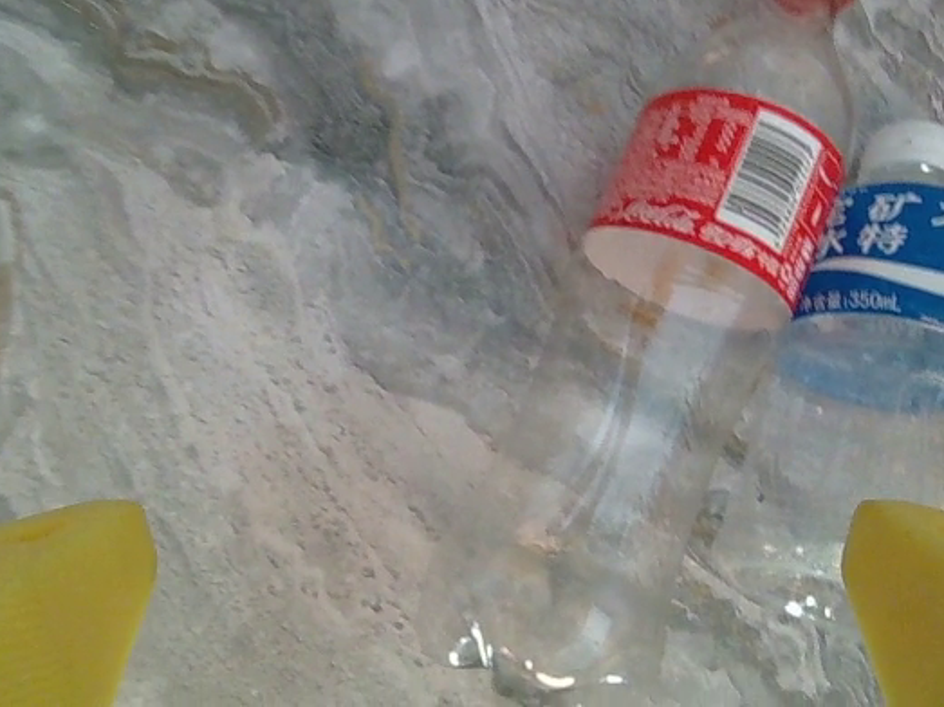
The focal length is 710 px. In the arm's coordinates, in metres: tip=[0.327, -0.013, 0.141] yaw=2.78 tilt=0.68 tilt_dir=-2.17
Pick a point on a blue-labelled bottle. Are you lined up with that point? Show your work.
Blue-labelled bottle: pixel (888, 395)
Where the gripper would land, going straight down: (418, 475)
Error right in the picture ≈ 0.112 m
Error up in the picture ≈ 0.022 m
Picture right, in the arm's axes = (cos(yaw), sin(yaw)) = (cos(2.78), sin(2.78)) = (-0.935, 0.354)
Picture up, in the arm's axes = (-sin(yaw), cos(yaw)) = (-0.354, -0.935)
Move = error right * picture right + error up * picture up = 0.112 * (-0.935, 0.354) + 0.022 * (-0.354, -0.935) = (-0.113, 0.019) m
New position = tip + move = (0.327, -0.013) + (-0.113, 0.019) = (0.214, 0.006) m
Length of the move = sqrt((-0.113)^2 + 0.019^2) = 0.115 m
Lined up (within 0.02 m)? 0.115 >= 0.02, so no
